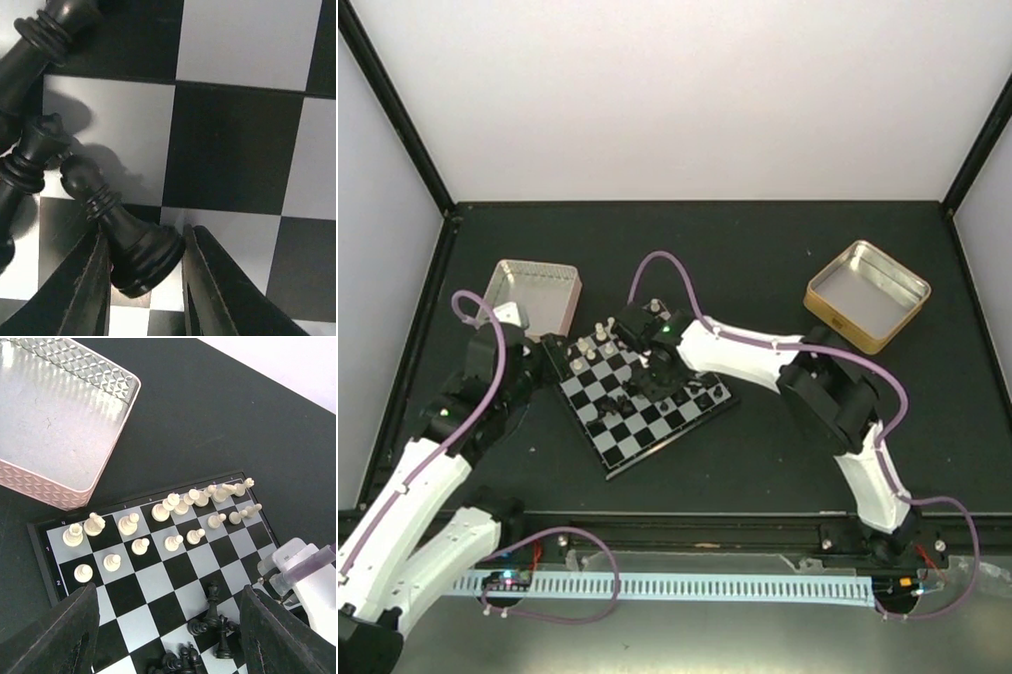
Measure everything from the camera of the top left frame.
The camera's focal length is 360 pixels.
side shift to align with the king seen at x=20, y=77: Left: 3 cm
